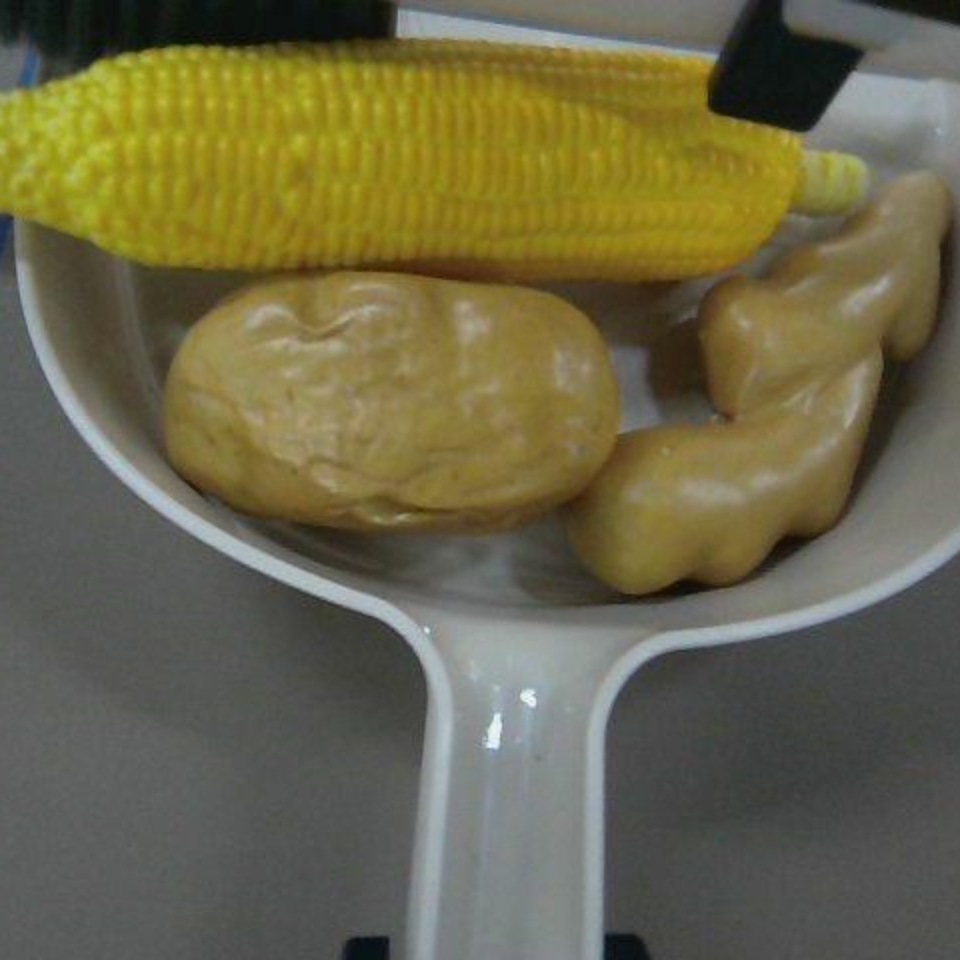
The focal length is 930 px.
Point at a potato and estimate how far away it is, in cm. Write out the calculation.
Location: (357, 401)
Edge pixels: (165, 396), (616, 406)
Apparent size = √((616 − 165)² + (406 − 396)²) = 451 px
True size ≈ 9.1 cm
Depth = focal length × true size ÷ apparent size = 930 × 9.1 ÷ 451 = 18.8 cm
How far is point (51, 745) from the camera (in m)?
0.216
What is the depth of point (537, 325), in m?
0.187
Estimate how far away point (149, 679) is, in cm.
21.9
